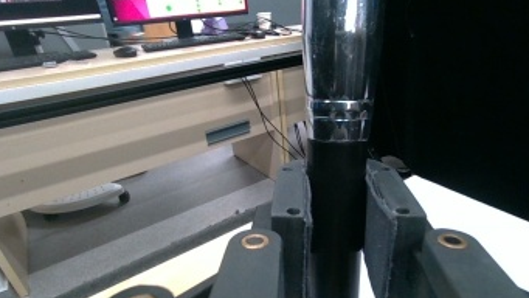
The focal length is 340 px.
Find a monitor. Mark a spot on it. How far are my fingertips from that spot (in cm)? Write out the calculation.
Where the fingertips would meet: pixel (327, 191), depth ≈ 11.4 cm
Monitor: pixel (143, 2), depth ≈ 143.1 cm
Forward = object depth - fingertip depth = 143.1 - 11.4 = 131.7 cm
Right of the fingertips ≈ -67.4 cm
Down from the fingertips ≈ -72.1 cm
Straight-line distance = sqrt(forward^2 + right^2 + down^2) = sqrt(131.7^2 + (-67.4)^2 + (-72.1)^2) = 164.6 cm
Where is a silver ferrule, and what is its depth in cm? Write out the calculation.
Pixel: (342, 5)
Edge pixels: (304, 62), (377, 62)
Apparent size = 377 - 304 = 73 px
Physical size ≈ 1.9 cm
Distance from the camera = focal length * physical size / apparent size = 340 * 1.9 / 73 = 8.8 cm
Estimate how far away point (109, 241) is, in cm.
148.5
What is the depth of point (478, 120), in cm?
121.9
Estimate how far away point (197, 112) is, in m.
1.374
